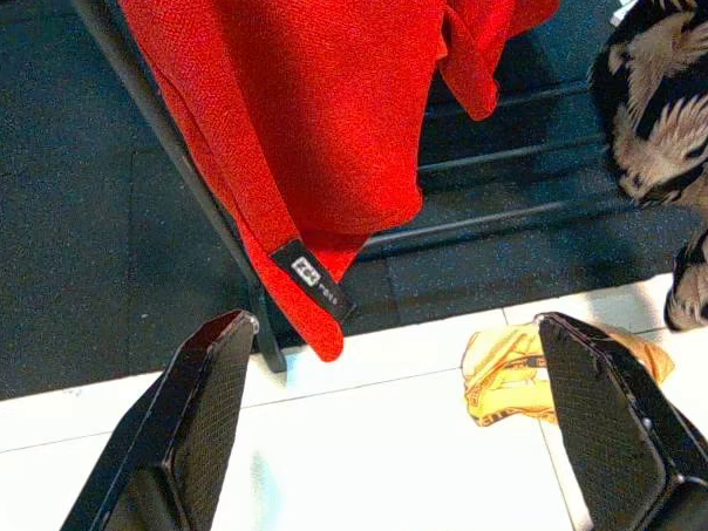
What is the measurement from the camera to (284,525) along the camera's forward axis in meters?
0.636

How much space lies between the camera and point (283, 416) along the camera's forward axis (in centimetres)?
69.8

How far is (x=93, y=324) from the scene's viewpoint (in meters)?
0.757

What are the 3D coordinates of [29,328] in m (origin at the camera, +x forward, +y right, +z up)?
(0.755, -0.511, -0.100)

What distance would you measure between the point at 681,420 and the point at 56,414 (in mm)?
825

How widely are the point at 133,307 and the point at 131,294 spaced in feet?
0.078

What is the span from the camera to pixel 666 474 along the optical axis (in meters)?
0.064

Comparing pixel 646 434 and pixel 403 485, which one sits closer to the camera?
pixel 646 434

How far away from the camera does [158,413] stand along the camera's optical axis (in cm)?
7.2

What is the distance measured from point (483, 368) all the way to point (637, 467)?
67.0 cm

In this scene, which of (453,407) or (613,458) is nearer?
(613,458)

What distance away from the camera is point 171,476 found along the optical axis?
0.066 metres

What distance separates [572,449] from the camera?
93mm

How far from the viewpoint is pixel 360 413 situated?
697 millimetres

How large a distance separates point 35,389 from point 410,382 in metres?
0.563

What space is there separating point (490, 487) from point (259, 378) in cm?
36.6

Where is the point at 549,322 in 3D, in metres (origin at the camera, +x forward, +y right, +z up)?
(0.104, 0.043, -0.013)

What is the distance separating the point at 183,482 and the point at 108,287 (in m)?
0.809

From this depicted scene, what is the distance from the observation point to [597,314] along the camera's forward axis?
74.9cm

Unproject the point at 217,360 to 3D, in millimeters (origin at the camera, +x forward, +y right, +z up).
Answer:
(85, -24, -17)

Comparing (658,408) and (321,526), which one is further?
(321,526)
